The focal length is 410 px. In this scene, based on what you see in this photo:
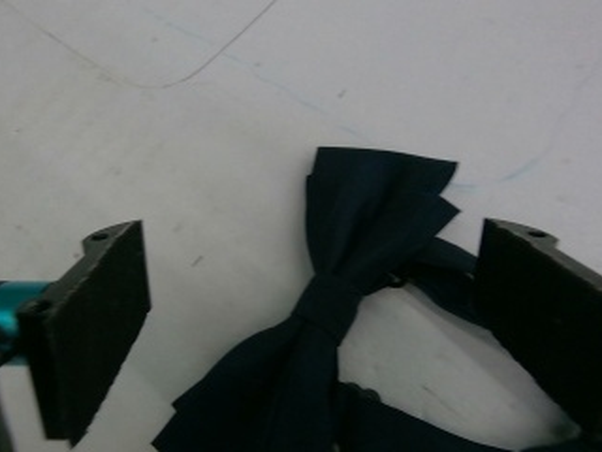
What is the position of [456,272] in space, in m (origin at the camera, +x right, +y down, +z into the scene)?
(0.044, 0.013, 0.122)

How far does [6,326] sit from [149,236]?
85 millimetres

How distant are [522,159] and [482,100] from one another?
2.8cm

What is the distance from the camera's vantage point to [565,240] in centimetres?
14.9

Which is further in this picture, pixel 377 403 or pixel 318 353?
pixel 377 403

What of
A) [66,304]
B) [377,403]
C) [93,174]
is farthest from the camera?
[93,174]

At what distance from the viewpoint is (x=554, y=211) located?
0.502ft

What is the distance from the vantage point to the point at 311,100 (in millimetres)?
169

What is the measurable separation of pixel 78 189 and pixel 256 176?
0.232ft

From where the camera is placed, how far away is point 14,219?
0.488 feet

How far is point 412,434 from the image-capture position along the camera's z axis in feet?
0.40

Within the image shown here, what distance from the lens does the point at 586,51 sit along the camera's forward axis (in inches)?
6.99

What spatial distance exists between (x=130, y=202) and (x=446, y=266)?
114 mm

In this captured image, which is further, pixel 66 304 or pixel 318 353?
pixel 318 353

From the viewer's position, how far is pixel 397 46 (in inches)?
7.03

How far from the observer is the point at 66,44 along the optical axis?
17.9cm

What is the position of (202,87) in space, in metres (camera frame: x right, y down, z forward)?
(-0.042, -0.059, 0.171)

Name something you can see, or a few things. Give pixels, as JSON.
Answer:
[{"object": "dark bow tie", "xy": [356, 283]}]
